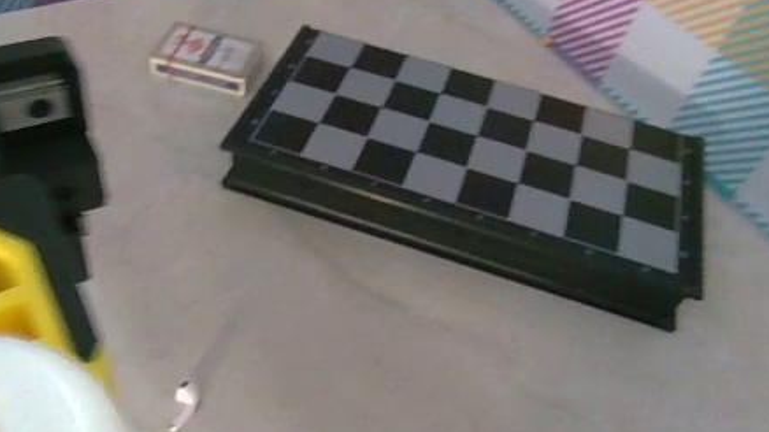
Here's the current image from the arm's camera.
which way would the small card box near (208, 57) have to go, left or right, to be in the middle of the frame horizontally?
right
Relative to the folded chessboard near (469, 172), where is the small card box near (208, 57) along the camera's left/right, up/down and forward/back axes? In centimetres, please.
21.2 cm left, 12.0 cm up, 9.7 cm forward
